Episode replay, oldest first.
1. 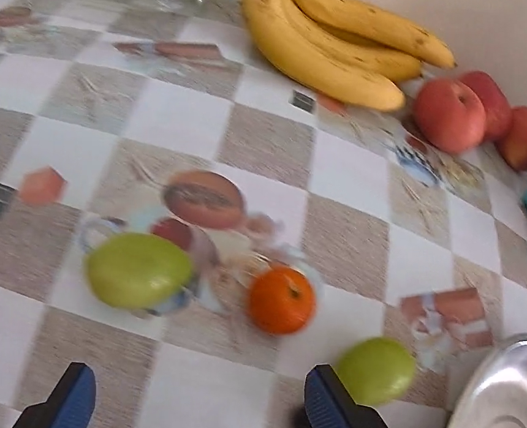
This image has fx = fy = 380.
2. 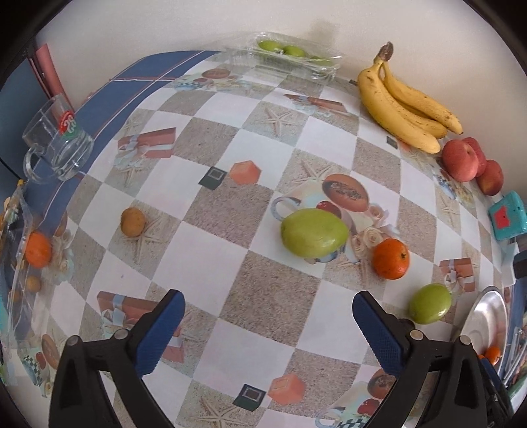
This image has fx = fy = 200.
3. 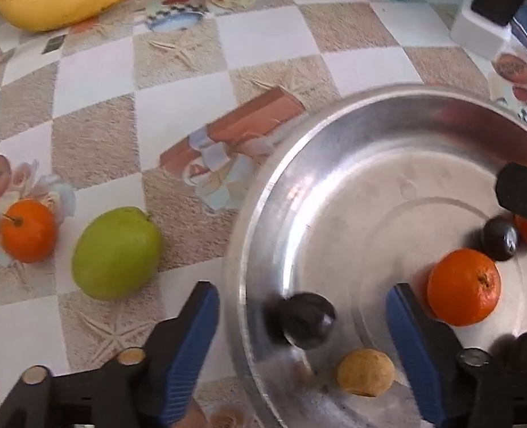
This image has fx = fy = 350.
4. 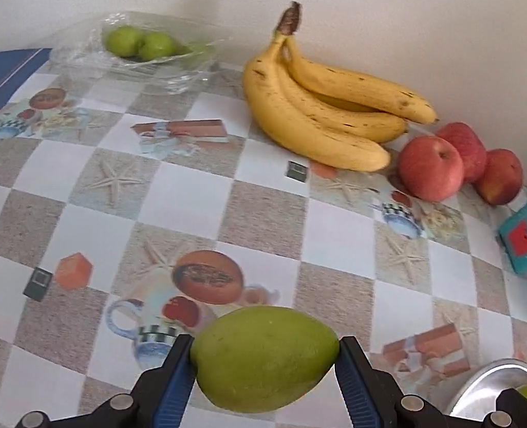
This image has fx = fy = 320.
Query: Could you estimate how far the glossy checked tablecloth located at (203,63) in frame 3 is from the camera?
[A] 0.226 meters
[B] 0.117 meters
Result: A
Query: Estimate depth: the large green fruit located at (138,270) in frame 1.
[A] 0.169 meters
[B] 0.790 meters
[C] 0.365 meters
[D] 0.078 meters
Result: A
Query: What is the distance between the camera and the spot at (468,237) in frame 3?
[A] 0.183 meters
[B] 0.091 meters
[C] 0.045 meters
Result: A
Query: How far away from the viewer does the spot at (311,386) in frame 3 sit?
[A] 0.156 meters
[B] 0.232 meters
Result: A
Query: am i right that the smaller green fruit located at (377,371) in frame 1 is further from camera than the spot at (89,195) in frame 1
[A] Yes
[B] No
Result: B
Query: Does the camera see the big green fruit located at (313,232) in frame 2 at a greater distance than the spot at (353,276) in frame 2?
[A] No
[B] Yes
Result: A
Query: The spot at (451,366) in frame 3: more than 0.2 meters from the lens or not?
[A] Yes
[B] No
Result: B
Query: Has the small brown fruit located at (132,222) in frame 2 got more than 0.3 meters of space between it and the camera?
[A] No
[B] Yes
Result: A
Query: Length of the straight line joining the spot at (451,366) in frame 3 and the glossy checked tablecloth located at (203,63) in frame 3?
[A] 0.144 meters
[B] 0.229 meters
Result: B
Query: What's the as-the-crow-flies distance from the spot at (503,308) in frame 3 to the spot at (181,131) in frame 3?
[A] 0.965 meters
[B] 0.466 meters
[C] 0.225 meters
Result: C
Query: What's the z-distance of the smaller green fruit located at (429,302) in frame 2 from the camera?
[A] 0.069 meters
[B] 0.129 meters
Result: B
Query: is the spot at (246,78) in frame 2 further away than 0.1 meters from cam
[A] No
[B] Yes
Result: B
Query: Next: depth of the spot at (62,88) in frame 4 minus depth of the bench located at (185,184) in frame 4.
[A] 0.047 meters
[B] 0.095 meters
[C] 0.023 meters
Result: A
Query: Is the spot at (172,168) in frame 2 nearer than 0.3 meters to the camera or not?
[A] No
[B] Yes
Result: B
